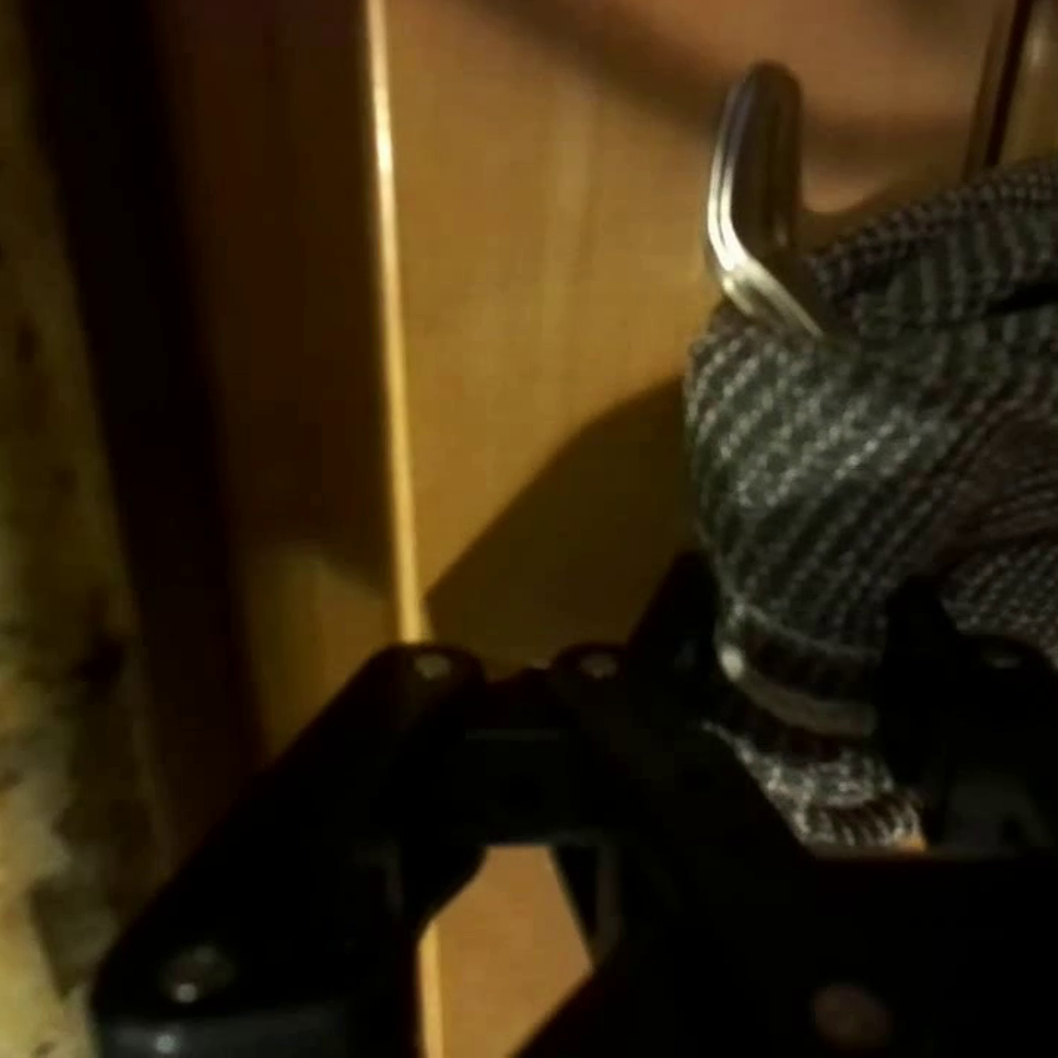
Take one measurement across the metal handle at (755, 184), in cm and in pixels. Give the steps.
Real span ~ 3.0 cm
Opposite edges: (739, 79), (778, 325)
Apparent span = sqrt((778 - 739)**2 + (325 - 79)**2) = 249 px
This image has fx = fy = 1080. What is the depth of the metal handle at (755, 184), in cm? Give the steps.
Distance from the camera = focal length * real span / apparent span = 1080 * 3.0 / 249 = 13.0 cm
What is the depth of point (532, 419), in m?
0.134
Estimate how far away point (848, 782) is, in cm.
14.8
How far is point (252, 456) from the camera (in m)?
0.117
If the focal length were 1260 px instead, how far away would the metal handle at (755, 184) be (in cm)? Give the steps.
Distance from the camera = focal length * real span / apparent span = 1260 * 3.0 / 249 = 15.2 cm
